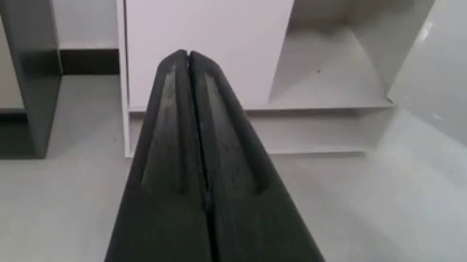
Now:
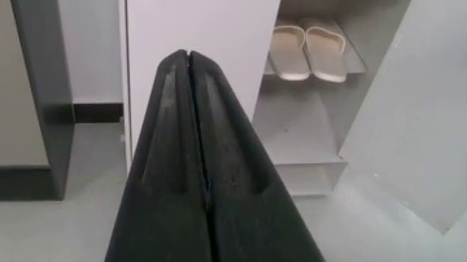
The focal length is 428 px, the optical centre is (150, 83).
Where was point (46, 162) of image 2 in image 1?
[21, 107]
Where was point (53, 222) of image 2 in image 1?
[33, 185]
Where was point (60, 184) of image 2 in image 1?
[41, 140]
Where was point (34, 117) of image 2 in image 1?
[2, 38]
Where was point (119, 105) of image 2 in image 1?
[115, 53]
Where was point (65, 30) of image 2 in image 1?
out of view
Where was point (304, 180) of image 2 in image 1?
[342, 131]
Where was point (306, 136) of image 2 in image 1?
[344, 78]
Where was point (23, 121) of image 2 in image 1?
out of view
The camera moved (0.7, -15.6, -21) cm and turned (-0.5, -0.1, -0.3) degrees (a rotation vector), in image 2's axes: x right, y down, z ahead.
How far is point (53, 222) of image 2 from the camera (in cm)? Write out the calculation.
In image 1: (33, 185)
Lens distortion: small
Corrected for the turn = (33, 185) rotated by (0.5, 0.1, 0.3) degrees = (34, 180)
Shift in y = 180 - 222 = -42 px
Pixels from centre = 180 - 83 = 97 px
Depth = (focal length * move down - pixels from centre * move ahead) / shift = (428 * (-15.6) - 97 * (-21)) / (-42) = (-6676.8 - (-2037)) / (-42) = -4639.8 / (-42) = 110.5 cm
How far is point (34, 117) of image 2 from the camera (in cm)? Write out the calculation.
In image 1: (2, 38)
Lens distortion: small
Corrected for the turn = (2, 38) rotated by (0.5, 0.1, 0.3) degrees = (3, 33)
Shift in y = 33 - 117 = -84 px
Pixels from centre = 33 - 83 = -50 px
Depth = (focal length * move down - pixels from centre * move ahead) / shift = (428 * (-15.6) - (-50) * (-21)) / (-84) = (-6676.8 - 1050) / (-84) = -7726.8 / (-84) = 92.0 cm
